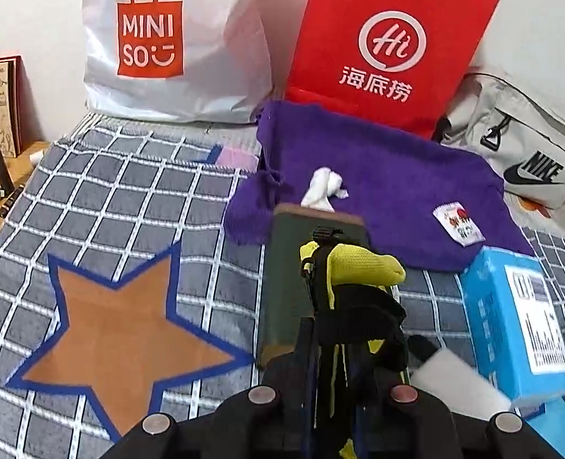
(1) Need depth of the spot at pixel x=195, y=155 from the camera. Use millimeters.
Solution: 380
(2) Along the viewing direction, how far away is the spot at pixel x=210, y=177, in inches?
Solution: 14.2
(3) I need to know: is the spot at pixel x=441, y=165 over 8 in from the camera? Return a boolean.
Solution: true
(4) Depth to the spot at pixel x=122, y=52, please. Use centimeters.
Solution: 31.8
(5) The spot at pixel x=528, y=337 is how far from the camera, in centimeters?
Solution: 23.2
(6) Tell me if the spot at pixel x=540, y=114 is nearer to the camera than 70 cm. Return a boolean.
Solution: true
